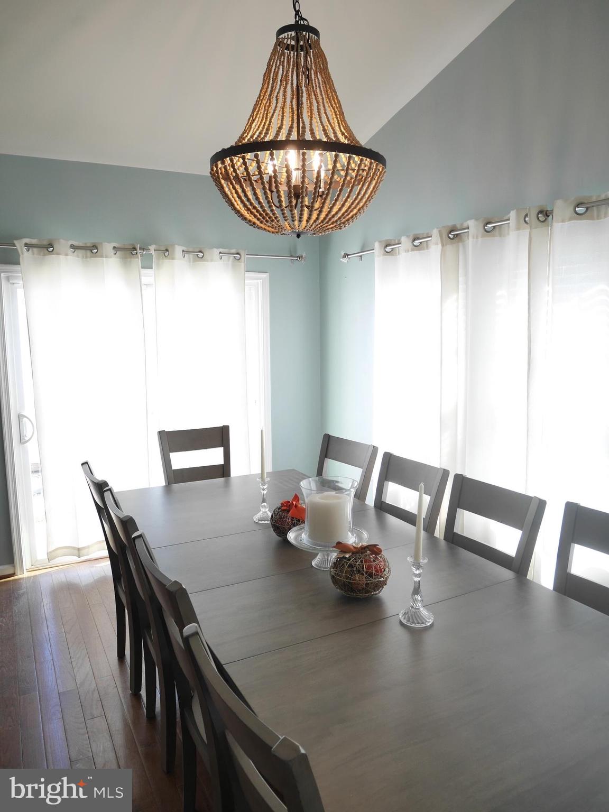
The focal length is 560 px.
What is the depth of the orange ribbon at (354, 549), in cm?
181.2
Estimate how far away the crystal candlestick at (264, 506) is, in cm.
261.1
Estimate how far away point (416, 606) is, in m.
1.613
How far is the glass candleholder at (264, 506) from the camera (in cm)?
261.1
